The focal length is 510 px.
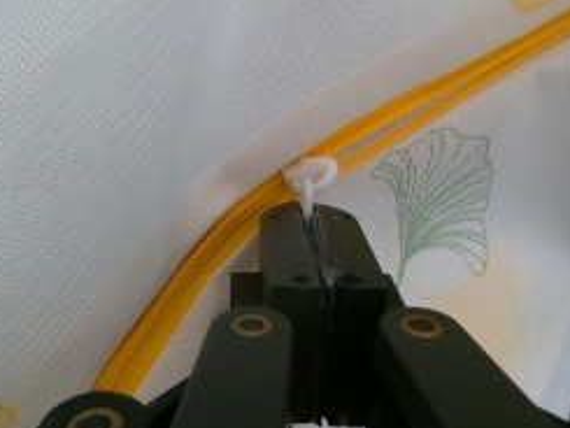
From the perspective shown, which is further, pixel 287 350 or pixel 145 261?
pixel 145 261

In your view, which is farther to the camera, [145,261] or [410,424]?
[145,261]

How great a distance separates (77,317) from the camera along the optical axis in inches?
3.84

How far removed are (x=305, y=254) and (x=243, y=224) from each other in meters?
0.025

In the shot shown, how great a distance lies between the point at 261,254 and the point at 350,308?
2.0 centimetres

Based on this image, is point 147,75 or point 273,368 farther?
point 147,75

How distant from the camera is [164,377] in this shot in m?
0.100

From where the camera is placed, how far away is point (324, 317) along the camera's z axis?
0.081 m

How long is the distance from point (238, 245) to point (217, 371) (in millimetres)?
49

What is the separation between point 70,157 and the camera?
0.345ft

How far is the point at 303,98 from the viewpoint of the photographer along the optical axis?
118 mm

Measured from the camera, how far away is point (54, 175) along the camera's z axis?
10.3cm

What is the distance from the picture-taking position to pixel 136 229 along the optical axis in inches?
3.89

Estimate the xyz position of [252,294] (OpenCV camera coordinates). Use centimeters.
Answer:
(-0.6, 1.5, 9.4)

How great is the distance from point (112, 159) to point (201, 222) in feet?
0.080

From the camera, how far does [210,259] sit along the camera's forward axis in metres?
0.105

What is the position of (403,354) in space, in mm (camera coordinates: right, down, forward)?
(15, 18, 65)
